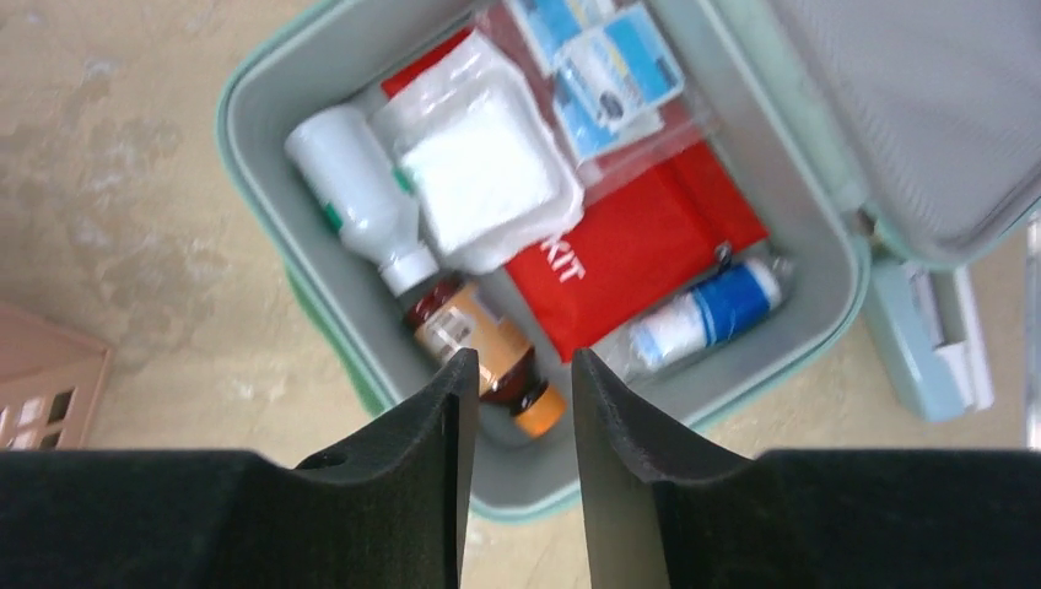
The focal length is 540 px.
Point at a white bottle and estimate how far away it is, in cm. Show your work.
Location: (334, 150)
Edges: (314, 116), (418, 282)
Size in the image = sqrt((418 - 314)^2 + (282 - 116)^2) = 196 px
True size ≈ 9.9 cm
Distance from the camera = focal length * true size / size in the image = 540 * 9.9 / 196 = 27.3 cm
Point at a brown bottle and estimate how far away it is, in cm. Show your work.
Location: (453, 319)
Edges: (417, 285), (558, 421)
Size in the image = sqrt((558 - 417)^2 + (421 - 285)^2) = 196 px
True size ≈ 10.8 cm
Distance from the camera = focal length * true size / size in the image = 540 * 10.8 / 196 = 29.8 cm
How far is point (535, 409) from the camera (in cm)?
29.1
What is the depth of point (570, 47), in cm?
26.8
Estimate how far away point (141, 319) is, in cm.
33.6
